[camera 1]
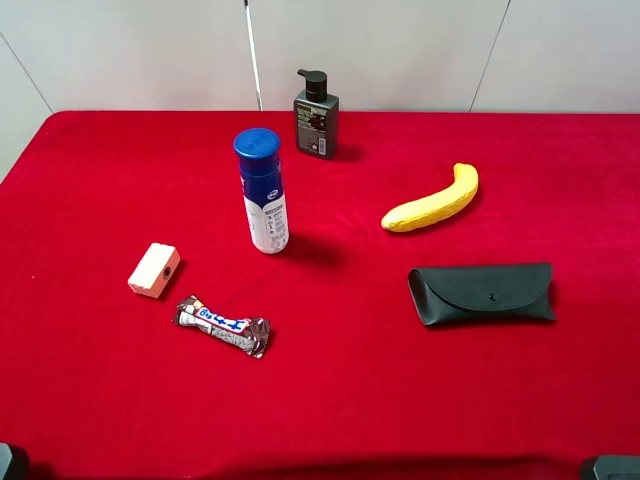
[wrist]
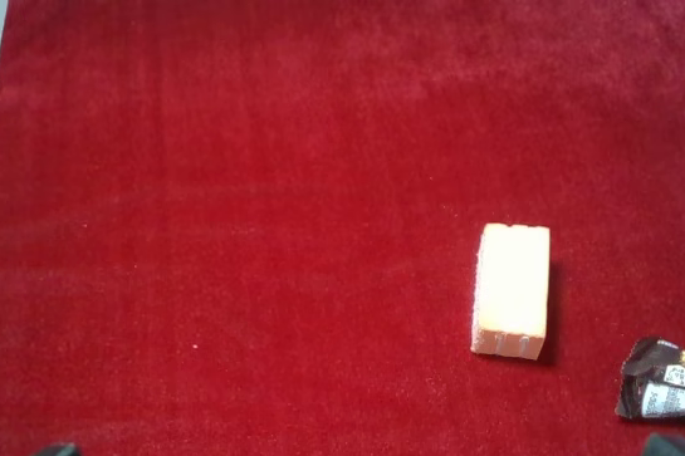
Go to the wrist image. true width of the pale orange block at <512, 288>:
3.5 cm
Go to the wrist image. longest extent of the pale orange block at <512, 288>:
7.0 cm
